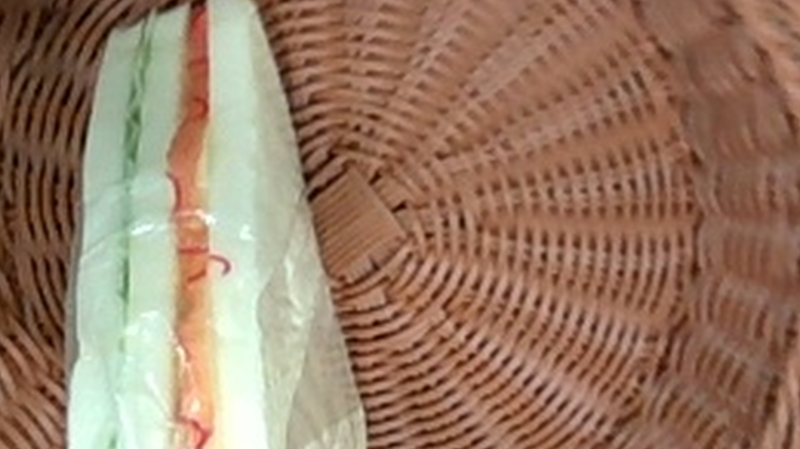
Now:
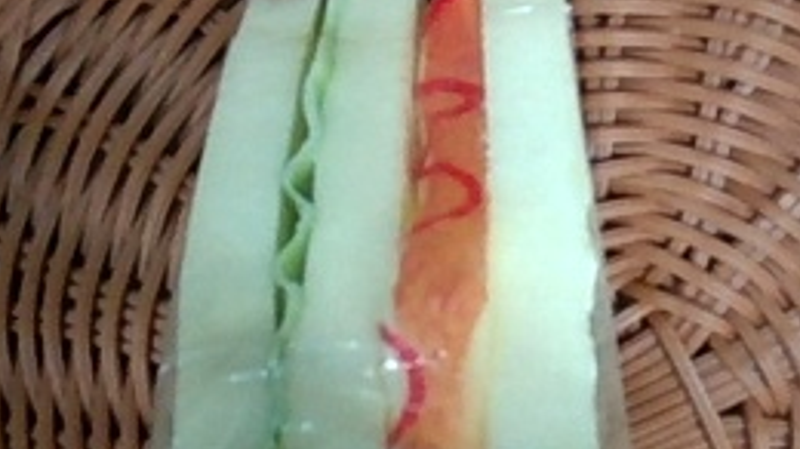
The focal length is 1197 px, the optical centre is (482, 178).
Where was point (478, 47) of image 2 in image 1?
[207, 41]
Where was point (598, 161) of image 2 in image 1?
[297, 85]
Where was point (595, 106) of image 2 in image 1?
[298, 58]
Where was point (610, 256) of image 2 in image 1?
[315, 134]
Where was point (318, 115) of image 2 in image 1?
[140, 84]
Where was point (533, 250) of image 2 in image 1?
[229, 129]
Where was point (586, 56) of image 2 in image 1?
[289, 33]
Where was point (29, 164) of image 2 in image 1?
[21, 130]
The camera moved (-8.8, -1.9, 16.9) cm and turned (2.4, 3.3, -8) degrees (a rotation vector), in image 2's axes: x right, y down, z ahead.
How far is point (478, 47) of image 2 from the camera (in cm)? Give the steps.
Match in image 1: (207, 41)
Lens distortion: small
Without the rotation = (207, 41) rotated by (-2.4, -3.3, 8) degrees = (154, 48)
Parallax in x = 154 - 478 = -324 px
Pixels from centre = 154 - 482 = -328 px
Depth = (focal length * move right - pixels from centre * move ahead) / parallax = (1197 * (-8.8) - (-328) * 16.9) / (-324) = (-10533.6 - (-5543.2)) / (-324) = -4990.4 / (-324) = 15.4 cm
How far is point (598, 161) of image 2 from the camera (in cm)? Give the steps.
Match in image 1: (297, 85)
Lens distortion: small
Without the rotation = (297, 85) rotated by (-2.4, -3.3, 8) degrees = (238, 105)
Parallax in x = 238 - 598 = -360 px
Pixels from centre = 238 - 482 = -244 px
Depth = (focal length * move right - pixels from centre * move ahead) / parallax = (1197 * (-8.8) - (-244) * 16.9) / (-360) = (-10533.6 - (-4123.6)) / (-360) = -6410 / (-360) = 17.8 cm
